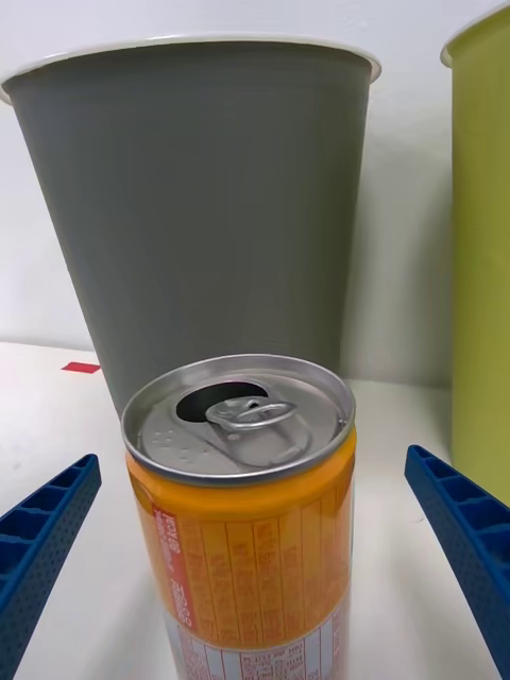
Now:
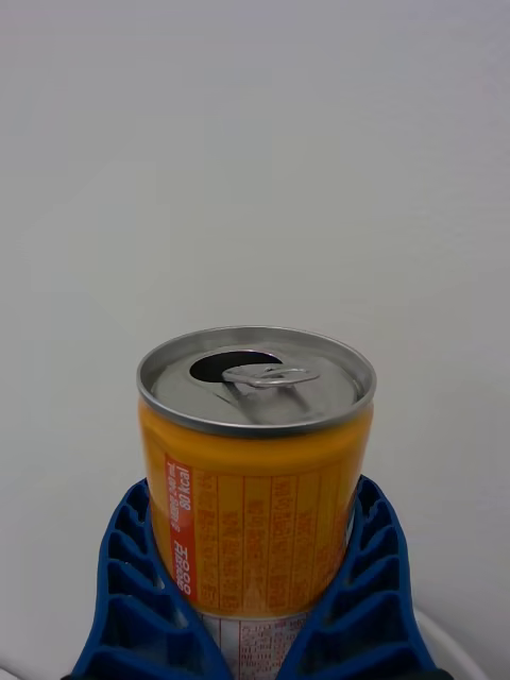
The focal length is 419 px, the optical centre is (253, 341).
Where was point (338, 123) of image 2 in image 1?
out of view
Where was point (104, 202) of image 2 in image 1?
out of view
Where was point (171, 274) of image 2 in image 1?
out of view
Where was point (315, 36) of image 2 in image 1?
out of view
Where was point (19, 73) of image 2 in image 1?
out of view
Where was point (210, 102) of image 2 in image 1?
out of view
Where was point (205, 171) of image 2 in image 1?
out of view
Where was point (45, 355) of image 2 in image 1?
out of view
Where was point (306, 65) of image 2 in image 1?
out of view
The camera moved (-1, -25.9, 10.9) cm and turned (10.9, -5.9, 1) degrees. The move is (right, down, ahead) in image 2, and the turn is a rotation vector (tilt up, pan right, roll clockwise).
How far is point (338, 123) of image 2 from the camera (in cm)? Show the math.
Match in image 1: out of view, so can't triangulate
Depth ≈ 21.3 cm
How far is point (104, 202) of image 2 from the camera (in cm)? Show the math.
Match in image 1: out of view, so can't triangulate
Depth ≈ 26.8 cm
